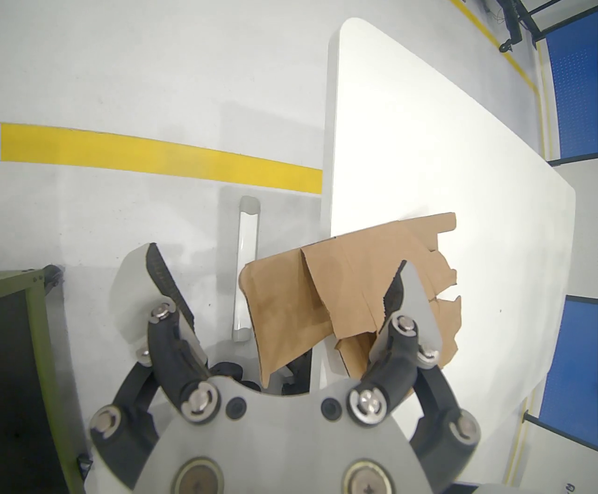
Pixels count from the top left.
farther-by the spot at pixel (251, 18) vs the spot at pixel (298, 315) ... 59 centimeters
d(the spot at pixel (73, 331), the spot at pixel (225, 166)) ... 65 centimeters
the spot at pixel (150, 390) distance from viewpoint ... 8 centimeters
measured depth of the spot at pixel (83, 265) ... 59 centimeters
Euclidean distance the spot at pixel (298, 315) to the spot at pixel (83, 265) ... 71 centimeters
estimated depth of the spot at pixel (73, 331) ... 58 centimeters
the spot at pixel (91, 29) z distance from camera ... 54 centimeters
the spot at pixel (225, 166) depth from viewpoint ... 74 centimeters
